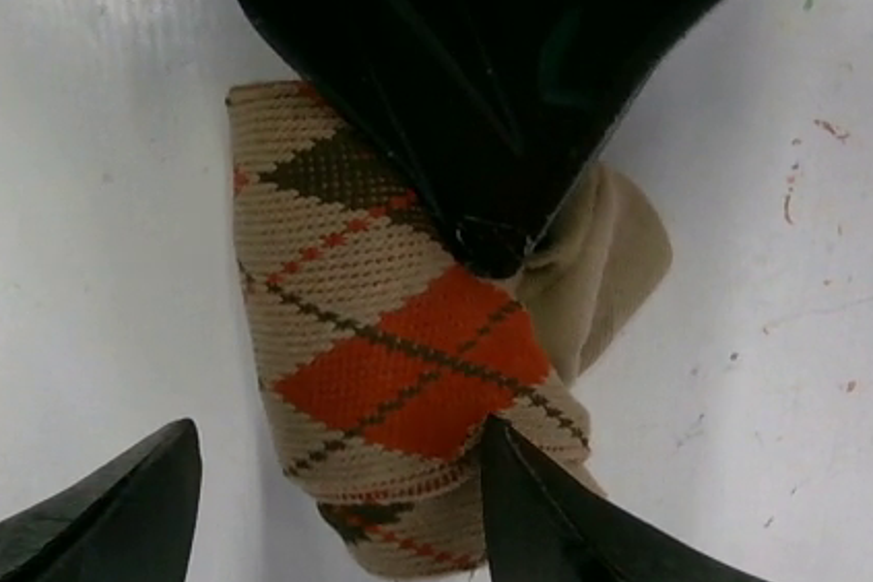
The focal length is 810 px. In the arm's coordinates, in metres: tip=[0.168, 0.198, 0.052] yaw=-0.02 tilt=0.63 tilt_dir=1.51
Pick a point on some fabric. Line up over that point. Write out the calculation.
Fabric: pixel (386, 353)
Going straight down, the gripper lands at: (336, 441)
Offset right in the image ≈ 0.009 m
Offset up in the image ≈ 0.017 m
Image right, in the arm's axes = (cos(yaw), sin(yaw)) = (cos(-0.02), sin(-0.02)) = (1.000, -0.020)
Image up, in the arm's axes = (-sin(yaw), cos(yaw)) = (0.020, 1.000)
Move = offset right · image right + offset up · image up = 0.009 · (1.000, -0.020) + 0.017 · (0.020, 1.000) = (0.009, 0.017) m
Target = tip + move = (0.168, 0.198) + (0.009, 0.017) = (0.177, 0.215) m
Distance to move = √(0.009² + 0.017²) = 0.019 m
Already lined up (within 0.02 m)? 0.019 < 0.02, so yes
